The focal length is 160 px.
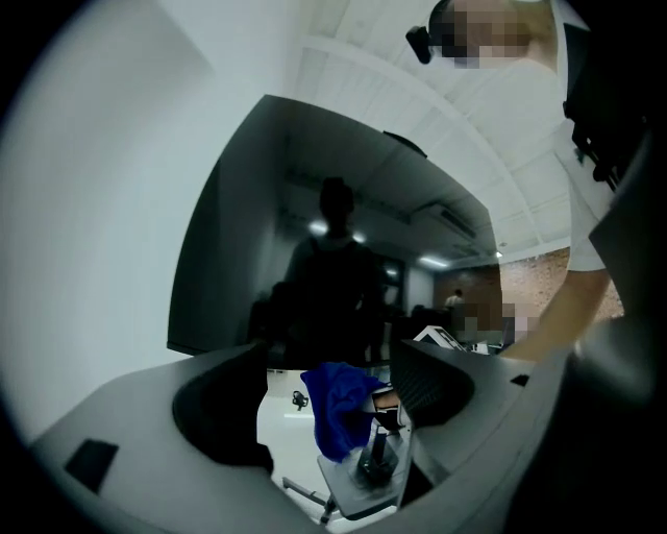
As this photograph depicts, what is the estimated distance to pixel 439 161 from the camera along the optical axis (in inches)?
62.70
